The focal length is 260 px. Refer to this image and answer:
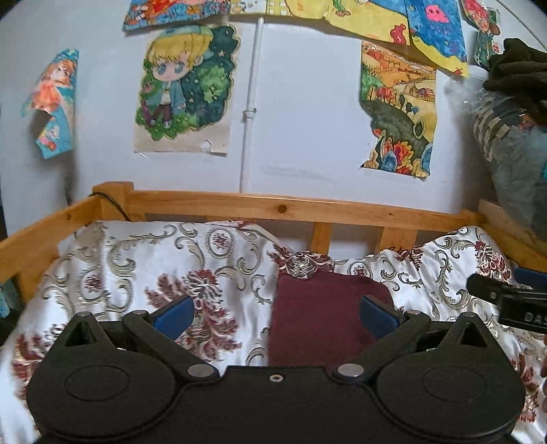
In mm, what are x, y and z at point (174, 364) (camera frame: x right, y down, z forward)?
(-29, 36, 62)

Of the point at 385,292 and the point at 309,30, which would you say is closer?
the point at 385,292

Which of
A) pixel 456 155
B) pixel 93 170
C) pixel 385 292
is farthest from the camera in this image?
pixel 456 155

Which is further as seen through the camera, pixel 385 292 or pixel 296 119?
pixel 296 119

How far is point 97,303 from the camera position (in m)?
0.30

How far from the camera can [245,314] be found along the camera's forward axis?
1.469 ft

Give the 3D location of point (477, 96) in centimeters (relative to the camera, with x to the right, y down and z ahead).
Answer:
(62.5, -43.8, 52.5)

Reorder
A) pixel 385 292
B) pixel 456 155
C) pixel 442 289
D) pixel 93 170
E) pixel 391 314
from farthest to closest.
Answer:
pixel 456 155, pixel 93 170, pixel 442 289, pixel 385 292, pixel 391 314

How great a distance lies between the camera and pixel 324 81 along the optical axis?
564mm

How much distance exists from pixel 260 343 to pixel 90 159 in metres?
0.66

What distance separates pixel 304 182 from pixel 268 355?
0.45 m

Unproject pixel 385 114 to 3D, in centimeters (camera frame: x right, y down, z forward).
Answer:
(29.6, -33.1, 60.0)

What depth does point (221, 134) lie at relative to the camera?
1.934 feet

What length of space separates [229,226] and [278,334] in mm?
284

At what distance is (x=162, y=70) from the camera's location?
51.0 centimetres

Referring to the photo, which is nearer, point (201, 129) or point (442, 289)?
point (442, 289)

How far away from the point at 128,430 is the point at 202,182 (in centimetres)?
63.6

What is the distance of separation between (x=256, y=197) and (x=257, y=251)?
0.409 ft

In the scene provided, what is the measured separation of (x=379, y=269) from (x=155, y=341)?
587mm

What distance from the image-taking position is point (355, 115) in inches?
23.63

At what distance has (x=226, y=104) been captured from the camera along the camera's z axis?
563 mm

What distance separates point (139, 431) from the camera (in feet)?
0.11

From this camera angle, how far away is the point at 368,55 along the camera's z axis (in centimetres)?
53.9
